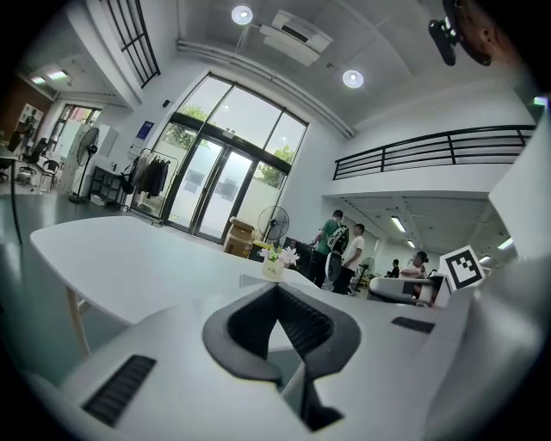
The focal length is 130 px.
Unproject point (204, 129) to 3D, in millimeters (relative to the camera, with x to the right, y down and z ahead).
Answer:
(-1765, -2230, 2579)

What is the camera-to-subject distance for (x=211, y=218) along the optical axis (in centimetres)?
295.6

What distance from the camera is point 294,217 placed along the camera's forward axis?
3.418 metres

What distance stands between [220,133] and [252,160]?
1055mm

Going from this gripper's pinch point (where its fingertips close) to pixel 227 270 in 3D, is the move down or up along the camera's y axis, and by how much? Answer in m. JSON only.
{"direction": "down", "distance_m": 0.169}

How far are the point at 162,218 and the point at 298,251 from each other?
3211 millimetres

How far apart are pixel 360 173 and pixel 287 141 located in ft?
7.197

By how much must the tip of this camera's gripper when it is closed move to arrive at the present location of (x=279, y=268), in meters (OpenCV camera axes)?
(0.007, 0.199, 0.550)

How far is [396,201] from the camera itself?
251.6cm

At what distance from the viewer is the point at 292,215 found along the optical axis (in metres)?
3.387

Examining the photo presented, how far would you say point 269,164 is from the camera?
3302 millimetres

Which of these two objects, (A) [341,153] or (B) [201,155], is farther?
(A) [341,153]

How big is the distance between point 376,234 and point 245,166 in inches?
234.19

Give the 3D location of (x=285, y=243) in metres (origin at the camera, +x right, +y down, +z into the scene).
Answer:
(0.215, 0.554, 3.095)

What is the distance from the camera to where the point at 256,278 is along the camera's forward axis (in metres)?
0.547

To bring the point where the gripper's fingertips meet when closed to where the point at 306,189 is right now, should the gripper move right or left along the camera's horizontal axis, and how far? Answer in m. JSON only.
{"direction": "right", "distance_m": 0.831}

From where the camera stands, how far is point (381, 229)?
16.117 feet

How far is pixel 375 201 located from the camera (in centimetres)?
309.6

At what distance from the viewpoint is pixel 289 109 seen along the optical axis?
328.1 cm

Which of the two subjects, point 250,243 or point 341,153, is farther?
point 341,153

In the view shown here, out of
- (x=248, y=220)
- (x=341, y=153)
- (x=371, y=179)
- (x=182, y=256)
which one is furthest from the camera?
(x=341, y=153)

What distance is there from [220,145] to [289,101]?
240.9 centimetres

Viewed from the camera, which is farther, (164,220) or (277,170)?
(277,170)

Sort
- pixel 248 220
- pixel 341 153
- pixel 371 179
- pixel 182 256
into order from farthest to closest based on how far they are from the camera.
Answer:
pixel 341 153 → pixel 248 220 → pixel 371 179 → pixel 182 256

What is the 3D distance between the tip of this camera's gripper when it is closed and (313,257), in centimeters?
211.7

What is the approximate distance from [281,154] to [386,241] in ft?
19.605

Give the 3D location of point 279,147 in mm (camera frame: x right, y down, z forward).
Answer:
(82, -2045, 3386)
